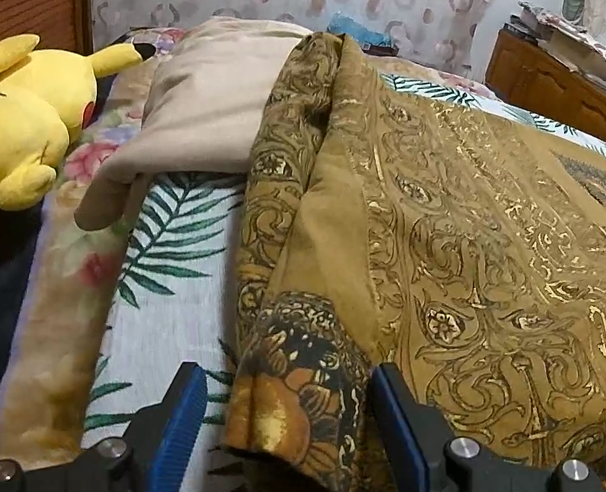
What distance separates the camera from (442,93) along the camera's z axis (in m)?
0.385

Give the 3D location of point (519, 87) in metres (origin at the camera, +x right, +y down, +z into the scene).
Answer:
(1.192, -0.893, 1.801)

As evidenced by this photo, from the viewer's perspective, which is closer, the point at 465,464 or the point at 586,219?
the point at 465,464

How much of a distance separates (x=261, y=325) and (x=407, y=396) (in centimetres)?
4.5

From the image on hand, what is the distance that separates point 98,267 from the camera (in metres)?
0.410

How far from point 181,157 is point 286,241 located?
8.5cm

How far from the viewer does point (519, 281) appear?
0.548 ft

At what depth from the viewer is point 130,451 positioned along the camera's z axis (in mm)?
69

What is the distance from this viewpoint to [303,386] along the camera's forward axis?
94mm

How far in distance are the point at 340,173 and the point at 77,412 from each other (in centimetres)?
31.3

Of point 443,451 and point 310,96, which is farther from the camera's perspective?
point 310,96

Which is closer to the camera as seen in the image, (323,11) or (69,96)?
(69,96)

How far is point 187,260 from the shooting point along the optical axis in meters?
0.156

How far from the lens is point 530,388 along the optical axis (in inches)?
4.71

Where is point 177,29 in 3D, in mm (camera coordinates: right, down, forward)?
(-422, -754, 1153)

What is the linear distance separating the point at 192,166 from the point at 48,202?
0.382 metres

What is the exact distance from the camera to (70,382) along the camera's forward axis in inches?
12.27

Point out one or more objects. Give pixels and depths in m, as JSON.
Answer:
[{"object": "bed", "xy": [180, 294], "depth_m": 0.142}]
